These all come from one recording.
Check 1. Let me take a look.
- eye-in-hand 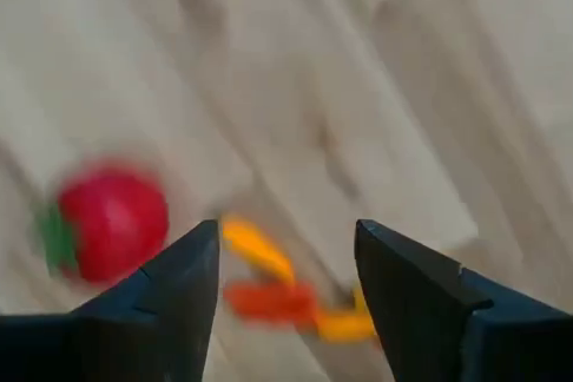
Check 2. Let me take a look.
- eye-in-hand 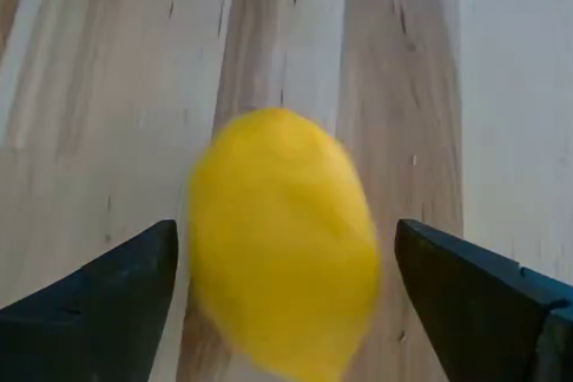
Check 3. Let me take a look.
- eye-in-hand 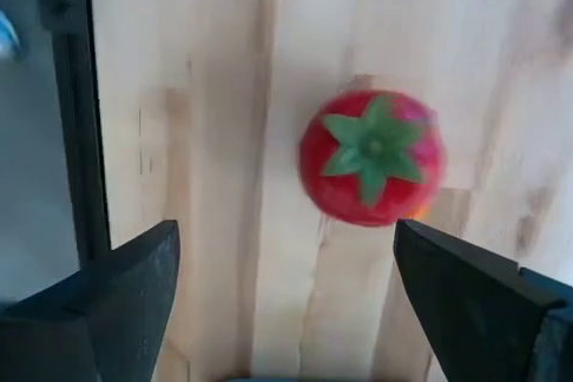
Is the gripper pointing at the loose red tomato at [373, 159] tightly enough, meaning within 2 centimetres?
no
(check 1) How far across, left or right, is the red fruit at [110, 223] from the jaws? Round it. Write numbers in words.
left: eight centimetres
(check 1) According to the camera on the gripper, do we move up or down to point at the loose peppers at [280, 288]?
down
